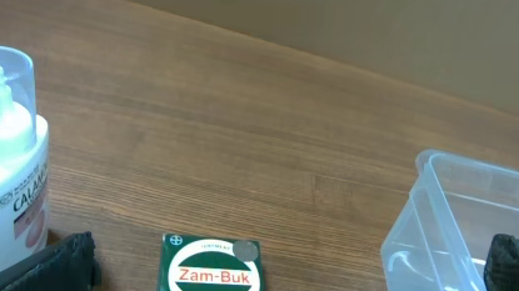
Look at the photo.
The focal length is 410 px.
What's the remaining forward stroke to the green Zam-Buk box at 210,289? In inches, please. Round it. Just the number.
4

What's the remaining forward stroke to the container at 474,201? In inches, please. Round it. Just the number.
7

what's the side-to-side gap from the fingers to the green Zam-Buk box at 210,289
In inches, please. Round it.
left: 2

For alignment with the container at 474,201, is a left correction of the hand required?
No.

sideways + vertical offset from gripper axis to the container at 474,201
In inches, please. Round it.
right: 6, down: 5

